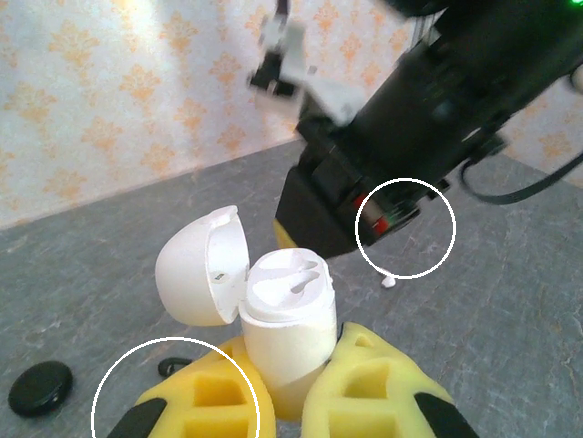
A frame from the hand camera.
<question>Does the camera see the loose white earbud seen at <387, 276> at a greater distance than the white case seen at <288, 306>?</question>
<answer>Yep.</answer>
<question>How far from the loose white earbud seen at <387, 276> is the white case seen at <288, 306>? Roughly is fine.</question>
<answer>They're about 398 mm apart.</answer>
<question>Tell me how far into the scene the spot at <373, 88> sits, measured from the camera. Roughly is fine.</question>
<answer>About 830 mm from the camera.</answer>
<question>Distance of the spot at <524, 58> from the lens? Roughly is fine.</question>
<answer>It's 137 mm away.</answer>
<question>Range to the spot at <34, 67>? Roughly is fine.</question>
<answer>I'd say 449 mm.</answer>
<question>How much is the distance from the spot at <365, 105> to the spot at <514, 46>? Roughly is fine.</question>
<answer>approx 69 mm</answer>
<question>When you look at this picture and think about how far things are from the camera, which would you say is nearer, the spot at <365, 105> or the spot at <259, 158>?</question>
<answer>Going with the spot at <365, 105>.</answer>
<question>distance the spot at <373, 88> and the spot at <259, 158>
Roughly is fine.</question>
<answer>approx 348 mm</answer>
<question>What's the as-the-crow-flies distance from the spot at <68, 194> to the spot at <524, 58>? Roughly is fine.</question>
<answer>597 mm</answer>
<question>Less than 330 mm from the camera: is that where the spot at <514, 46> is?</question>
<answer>Yep.</answer>
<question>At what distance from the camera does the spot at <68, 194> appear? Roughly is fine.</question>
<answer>Around 551 mm.</answer>
